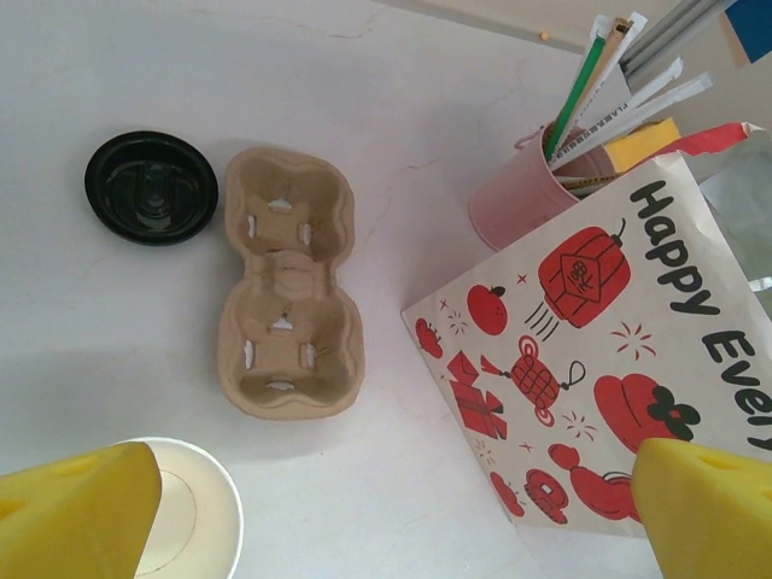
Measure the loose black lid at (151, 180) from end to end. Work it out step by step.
Physical size ~ 9.0 cm
Edges: (151, 130), (151, 245)
Apparent size = 245 - 130 = 115 px
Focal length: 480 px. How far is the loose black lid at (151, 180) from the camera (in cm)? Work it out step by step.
Depth = focal length * physical size / apparent size = 480 * 9.0 / 115 = 37.6 cm
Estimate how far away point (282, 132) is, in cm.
44.6
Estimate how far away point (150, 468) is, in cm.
9.3
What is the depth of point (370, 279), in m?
0.432
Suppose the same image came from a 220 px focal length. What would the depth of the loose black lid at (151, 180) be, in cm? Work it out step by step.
Depth = focal length * physical size / apparent size = 220 * 9.0 / 115 = 17.2 cm
